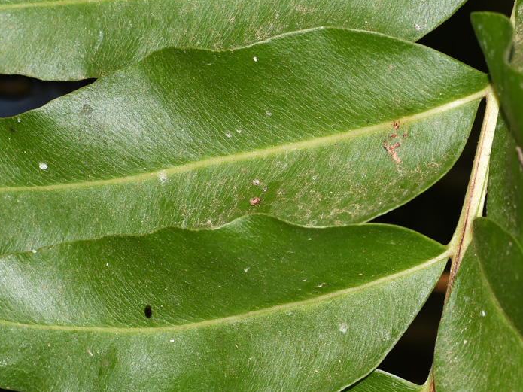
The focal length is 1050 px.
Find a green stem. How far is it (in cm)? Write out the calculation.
Position in the image: (475, 187)
Edge pixels: (447, 298), (495, 91)
Size in pixels = √((495 - 447)² + (298 - 91)²) = 212 px
Physical size ≈ 3.3 cm
Depth = focal length · physical size / size in pixels = 1050 · 3.3 / 212 = 16.3 cm
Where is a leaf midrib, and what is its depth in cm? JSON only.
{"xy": [171, 168], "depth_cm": 16.4}
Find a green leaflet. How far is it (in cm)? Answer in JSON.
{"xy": [172, 147], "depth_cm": 16.3}
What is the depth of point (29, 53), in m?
0.170
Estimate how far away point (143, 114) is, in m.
0.162
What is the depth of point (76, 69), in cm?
17.0
